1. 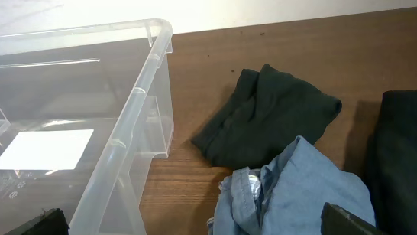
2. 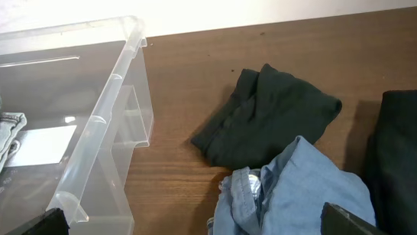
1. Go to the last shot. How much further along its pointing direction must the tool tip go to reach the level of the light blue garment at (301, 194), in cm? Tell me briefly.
Roughly 8.1 cm ahead of the tips.
